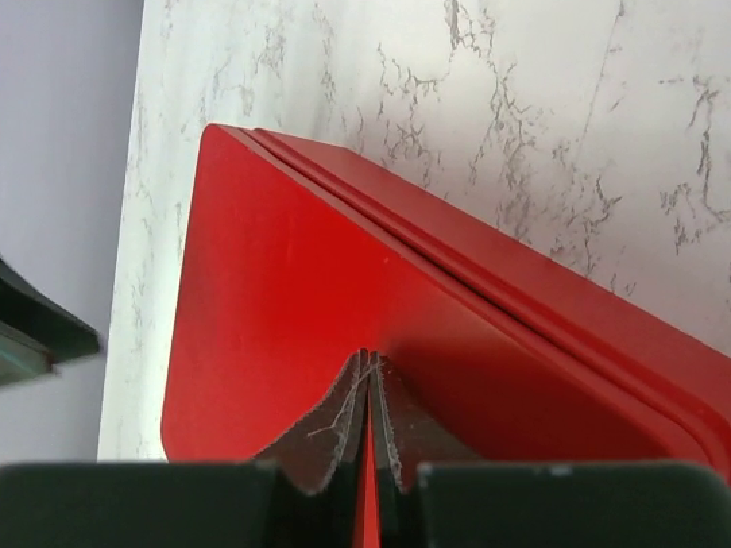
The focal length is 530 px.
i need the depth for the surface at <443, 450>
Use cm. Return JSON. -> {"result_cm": 8.2}
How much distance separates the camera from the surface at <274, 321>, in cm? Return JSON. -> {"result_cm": 20.2}
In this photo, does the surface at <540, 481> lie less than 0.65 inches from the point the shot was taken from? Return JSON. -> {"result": false}
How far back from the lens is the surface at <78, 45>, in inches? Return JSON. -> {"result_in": 24.6}
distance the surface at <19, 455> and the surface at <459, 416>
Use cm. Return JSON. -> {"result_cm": 80.2}
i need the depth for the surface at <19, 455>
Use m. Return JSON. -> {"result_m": 0.718}
